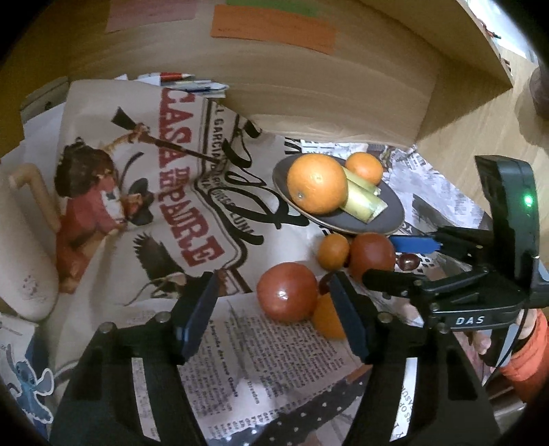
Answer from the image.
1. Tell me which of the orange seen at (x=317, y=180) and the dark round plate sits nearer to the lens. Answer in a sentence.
The orange is closest.
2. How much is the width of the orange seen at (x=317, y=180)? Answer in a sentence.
I'd put it at 62 millimetres.
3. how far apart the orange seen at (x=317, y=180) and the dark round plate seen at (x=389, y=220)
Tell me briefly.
Around 132 millimetres.
